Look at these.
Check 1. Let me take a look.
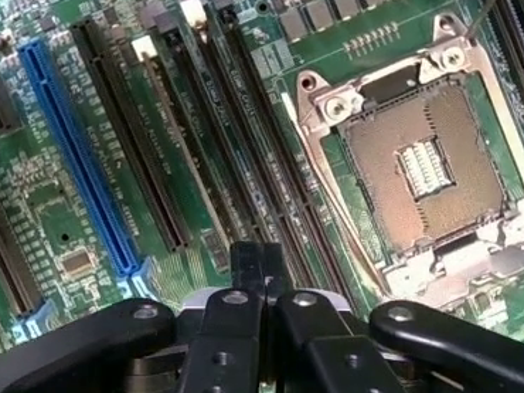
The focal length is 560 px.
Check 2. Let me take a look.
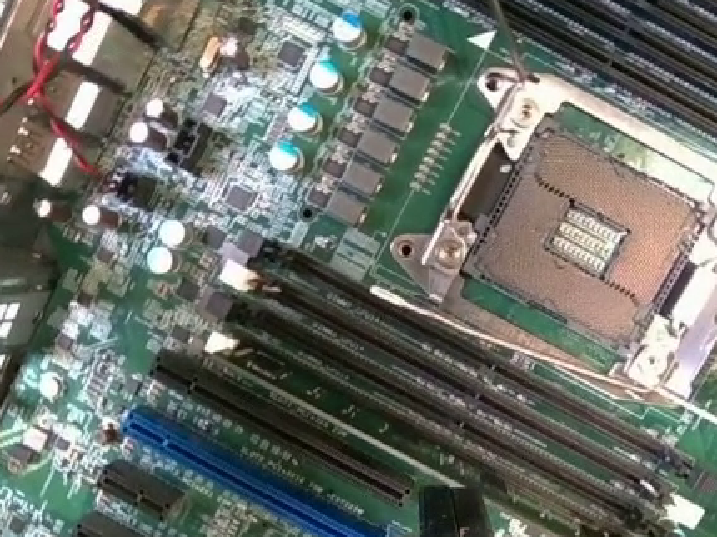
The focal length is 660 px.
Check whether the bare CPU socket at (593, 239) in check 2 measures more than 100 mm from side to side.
nope
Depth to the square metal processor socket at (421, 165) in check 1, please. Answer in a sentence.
From where the picture was taken, the square metal processor socket at (421, 165) in check 1 is about 210 mm away.
